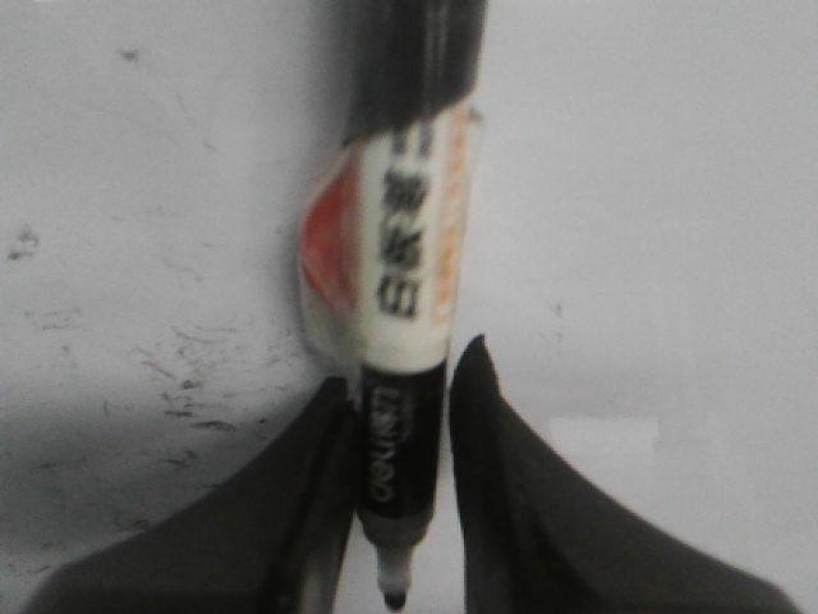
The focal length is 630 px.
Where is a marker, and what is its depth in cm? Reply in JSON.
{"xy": [381, 230], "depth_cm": 9.6}
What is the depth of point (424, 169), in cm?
9.3
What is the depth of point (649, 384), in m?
0.134
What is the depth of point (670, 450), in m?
0.141
